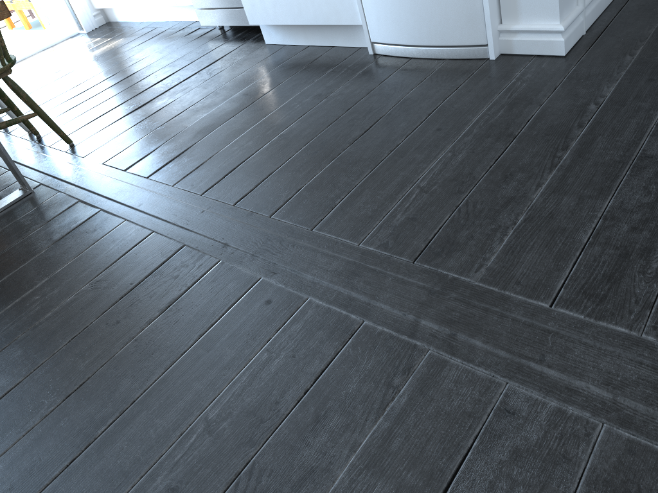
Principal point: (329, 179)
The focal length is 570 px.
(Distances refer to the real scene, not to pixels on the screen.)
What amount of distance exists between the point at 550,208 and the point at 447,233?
27 centimetres

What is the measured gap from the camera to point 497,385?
1.07m

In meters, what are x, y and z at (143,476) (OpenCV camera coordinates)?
(-0.36, 0.58, 1.11)

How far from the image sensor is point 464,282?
4.28ft

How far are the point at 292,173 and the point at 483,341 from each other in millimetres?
950

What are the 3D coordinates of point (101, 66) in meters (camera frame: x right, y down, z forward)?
(-1.49, -0.74, 3.70)

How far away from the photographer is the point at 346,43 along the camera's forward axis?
2794 mm

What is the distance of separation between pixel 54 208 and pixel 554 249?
180cm

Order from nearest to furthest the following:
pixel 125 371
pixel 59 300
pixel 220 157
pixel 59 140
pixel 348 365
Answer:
pixel 348 365 < pixel 125 371 < pixel 59 300 < pixel 220 157 < pixel 59 140

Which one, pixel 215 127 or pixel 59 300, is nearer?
pixel 59 300

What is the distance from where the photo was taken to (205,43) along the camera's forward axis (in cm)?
350

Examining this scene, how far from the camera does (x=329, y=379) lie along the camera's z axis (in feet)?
3.88

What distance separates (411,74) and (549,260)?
3.98 feet

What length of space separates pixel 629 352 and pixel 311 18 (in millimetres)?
2126

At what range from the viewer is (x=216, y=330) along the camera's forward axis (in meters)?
1.39

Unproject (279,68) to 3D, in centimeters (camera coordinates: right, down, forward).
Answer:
(-25, -55, 279)

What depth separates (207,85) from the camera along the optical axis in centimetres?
287

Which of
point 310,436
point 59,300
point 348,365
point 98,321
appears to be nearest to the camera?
point 310,436

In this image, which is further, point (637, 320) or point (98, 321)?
point (98, 321)

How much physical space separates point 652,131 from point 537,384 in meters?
0.91

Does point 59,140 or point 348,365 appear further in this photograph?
point 59,140

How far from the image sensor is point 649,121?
164cm

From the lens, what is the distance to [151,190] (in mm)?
2082
